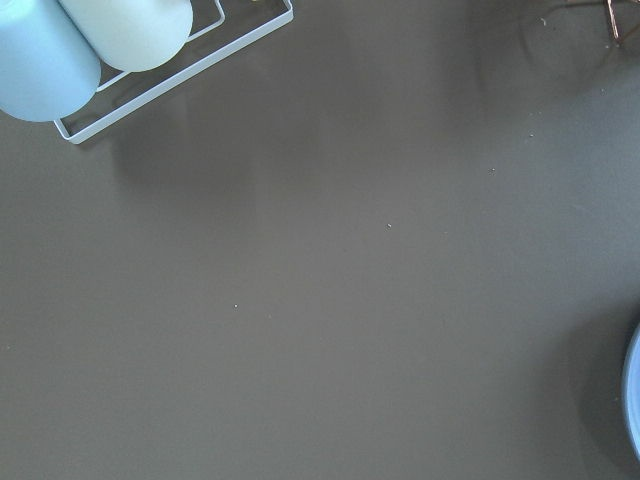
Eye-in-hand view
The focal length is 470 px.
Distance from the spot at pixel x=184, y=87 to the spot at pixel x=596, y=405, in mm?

443 mm.

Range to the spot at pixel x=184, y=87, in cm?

41.0 cm.

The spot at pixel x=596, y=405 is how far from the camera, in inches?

15.2 in.

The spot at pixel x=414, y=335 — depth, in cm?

39.0 cm.

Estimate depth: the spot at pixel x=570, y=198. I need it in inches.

15.8 in.

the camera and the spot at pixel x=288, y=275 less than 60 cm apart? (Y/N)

Y.

